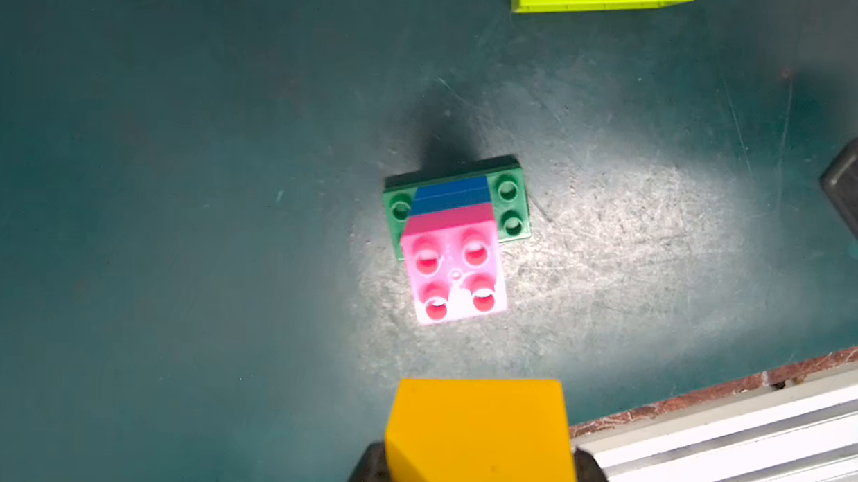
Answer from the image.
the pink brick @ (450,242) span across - 3.9cm
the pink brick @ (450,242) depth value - 19.0cm
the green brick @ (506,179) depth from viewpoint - 20.3cm
